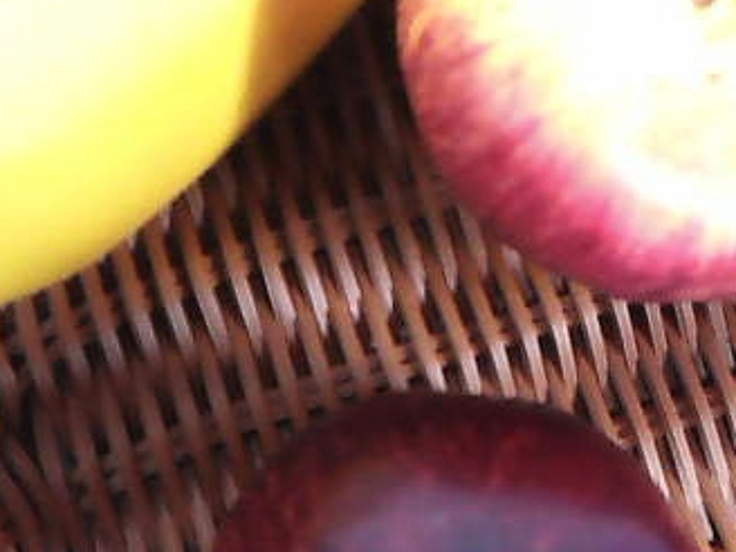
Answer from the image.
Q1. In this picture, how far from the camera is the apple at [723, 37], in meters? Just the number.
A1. 0.099

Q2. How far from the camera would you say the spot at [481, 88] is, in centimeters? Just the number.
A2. 10.4

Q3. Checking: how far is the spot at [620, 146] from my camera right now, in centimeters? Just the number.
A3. 9.9

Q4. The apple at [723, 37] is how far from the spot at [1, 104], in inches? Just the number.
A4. 2.8

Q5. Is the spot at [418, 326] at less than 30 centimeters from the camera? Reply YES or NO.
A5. YES

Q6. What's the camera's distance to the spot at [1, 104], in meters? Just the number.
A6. 0.105

